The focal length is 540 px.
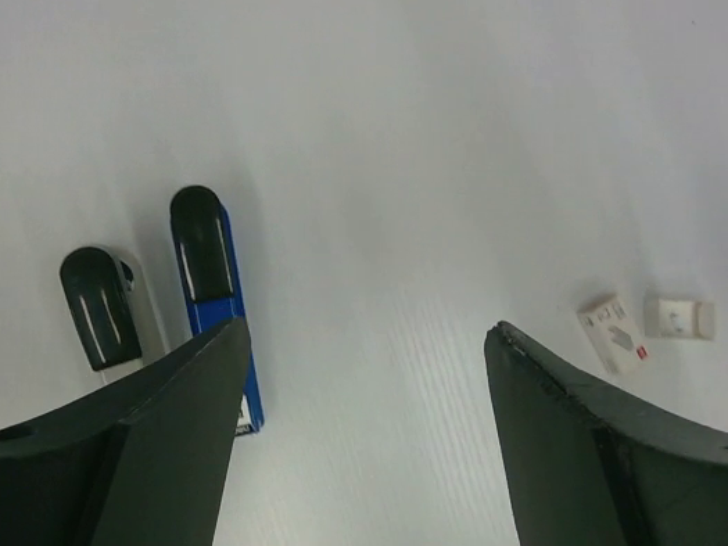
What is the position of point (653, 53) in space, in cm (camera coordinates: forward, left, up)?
(45.8, -24.8, 18.8)

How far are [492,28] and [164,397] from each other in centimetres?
41.6

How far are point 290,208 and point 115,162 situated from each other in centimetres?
11.4

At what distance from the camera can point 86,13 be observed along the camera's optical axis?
35.0 centimetres

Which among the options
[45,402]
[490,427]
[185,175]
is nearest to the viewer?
[45,402]

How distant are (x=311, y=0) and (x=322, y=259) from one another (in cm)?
19.1

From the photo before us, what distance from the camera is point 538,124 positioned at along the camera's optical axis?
420 millimetres

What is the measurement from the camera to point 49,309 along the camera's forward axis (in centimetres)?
32.1

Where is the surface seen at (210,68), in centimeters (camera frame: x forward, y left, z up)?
(36.4, 10.5, 13.9)

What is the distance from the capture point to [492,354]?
0.464 feet

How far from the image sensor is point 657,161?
44.3cm

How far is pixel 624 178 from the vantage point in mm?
433

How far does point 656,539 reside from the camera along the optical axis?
0.206ft

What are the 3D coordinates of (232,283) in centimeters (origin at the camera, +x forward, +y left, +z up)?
(30.0, 7.3, -0.6)

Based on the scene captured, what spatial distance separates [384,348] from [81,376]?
0.620ft

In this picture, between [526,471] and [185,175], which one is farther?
[185,175]

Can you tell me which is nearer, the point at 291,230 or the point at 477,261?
the point at 291,230

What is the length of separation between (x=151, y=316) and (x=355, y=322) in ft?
0.424

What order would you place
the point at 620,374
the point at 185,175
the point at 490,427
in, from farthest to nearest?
the point at 620,374 > the point at 490,427 > the point at 185,175

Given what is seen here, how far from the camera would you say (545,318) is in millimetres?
399

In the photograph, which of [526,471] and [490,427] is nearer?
[526,471]

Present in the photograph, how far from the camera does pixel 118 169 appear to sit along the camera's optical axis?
0.341m

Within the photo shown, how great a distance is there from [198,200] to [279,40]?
0.156 m
